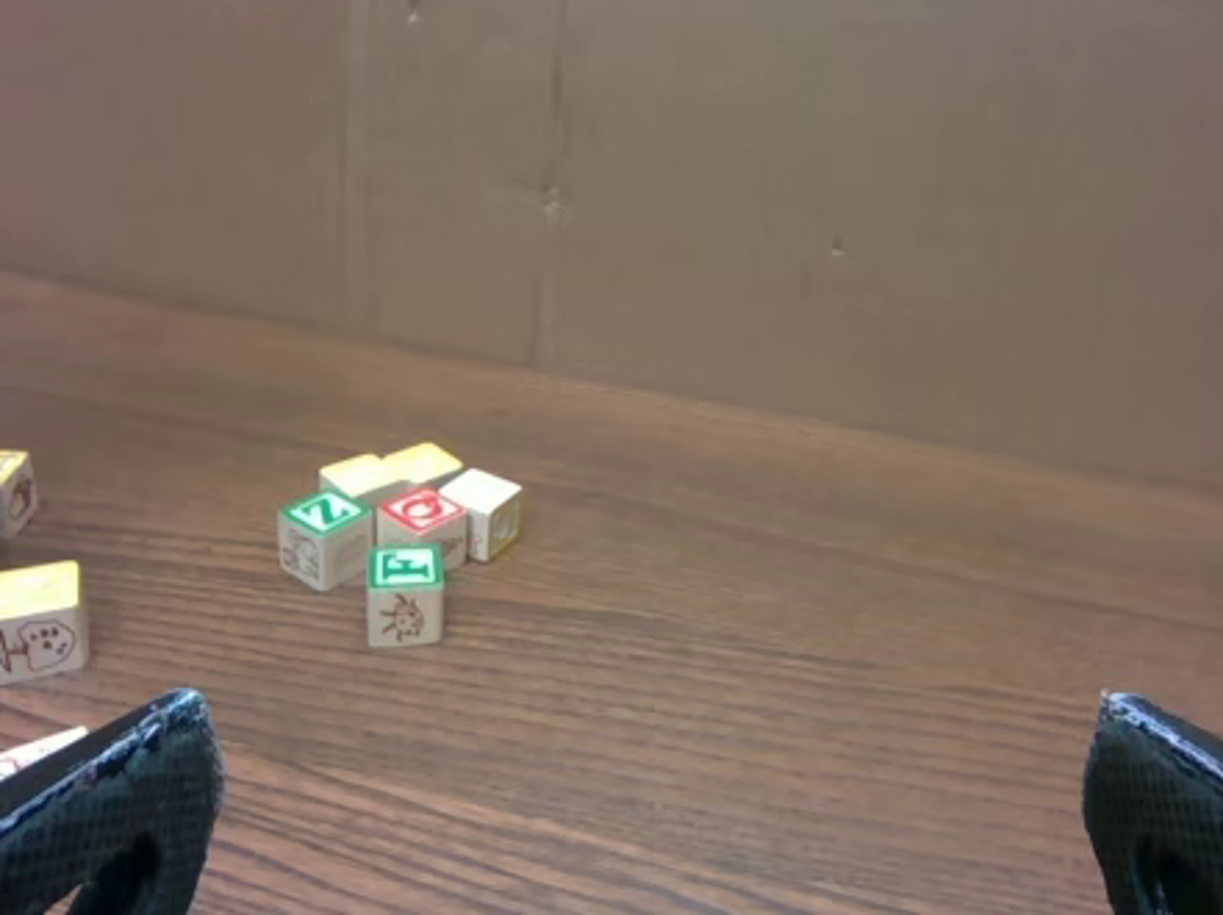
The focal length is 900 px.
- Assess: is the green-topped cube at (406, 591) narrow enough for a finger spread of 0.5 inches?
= nope
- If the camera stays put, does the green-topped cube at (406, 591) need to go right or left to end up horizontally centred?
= right
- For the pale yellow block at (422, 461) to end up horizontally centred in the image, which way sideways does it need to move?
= right
